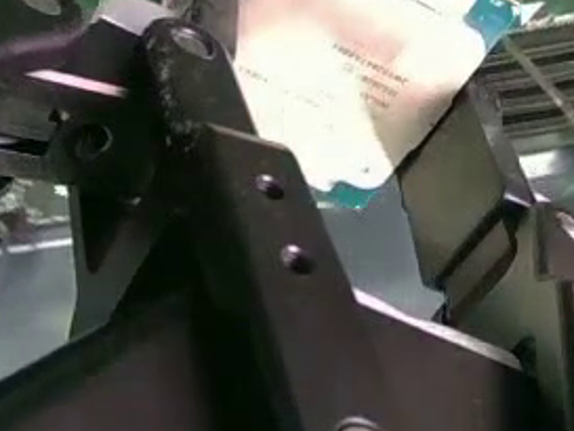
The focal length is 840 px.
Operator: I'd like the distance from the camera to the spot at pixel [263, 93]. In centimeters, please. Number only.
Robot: 14.9
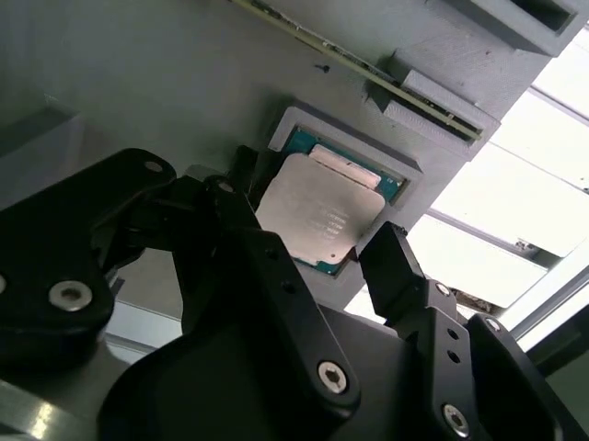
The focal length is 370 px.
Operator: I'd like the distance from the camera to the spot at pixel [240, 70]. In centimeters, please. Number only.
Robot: 12.9
